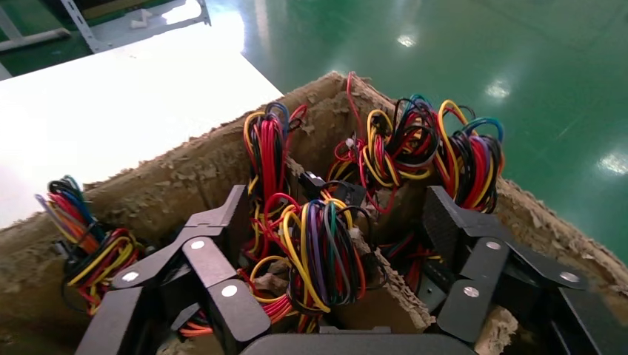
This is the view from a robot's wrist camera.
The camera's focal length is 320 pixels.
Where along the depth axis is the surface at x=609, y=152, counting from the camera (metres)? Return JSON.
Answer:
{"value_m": 1.36}
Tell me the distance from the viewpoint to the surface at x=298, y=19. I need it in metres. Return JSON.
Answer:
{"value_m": 1.96}
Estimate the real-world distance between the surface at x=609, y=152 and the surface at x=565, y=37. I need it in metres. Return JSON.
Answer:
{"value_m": 0.87}
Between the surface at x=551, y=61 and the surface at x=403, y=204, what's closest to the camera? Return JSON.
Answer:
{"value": "surface at x=403, y=204"}
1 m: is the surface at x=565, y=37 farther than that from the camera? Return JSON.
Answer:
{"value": true}
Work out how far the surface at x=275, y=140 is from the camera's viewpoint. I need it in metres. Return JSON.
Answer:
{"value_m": 0.19}
